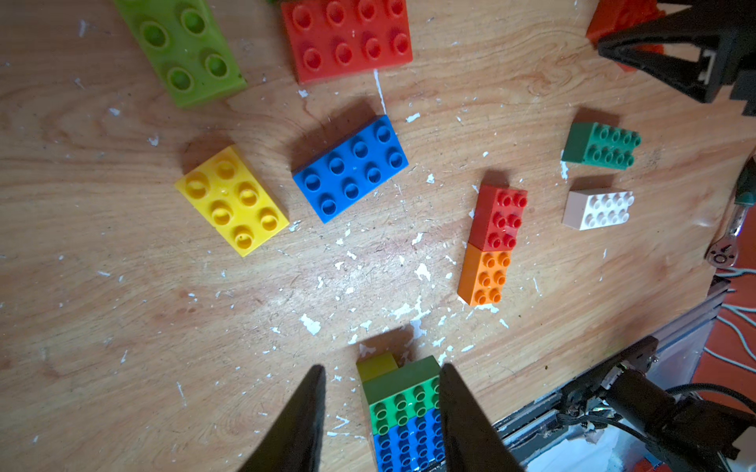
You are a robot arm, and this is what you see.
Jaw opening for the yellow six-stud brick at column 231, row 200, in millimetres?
31mm
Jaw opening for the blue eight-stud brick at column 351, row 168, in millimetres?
31mm
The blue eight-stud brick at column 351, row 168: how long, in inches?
2.5in
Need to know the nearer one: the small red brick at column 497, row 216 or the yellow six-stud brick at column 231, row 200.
the yellow six-stud brick
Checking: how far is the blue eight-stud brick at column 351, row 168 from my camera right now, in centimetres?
15.5cm
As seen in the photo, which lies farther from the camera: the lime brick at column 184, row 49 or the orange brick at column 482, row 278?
the orange brick
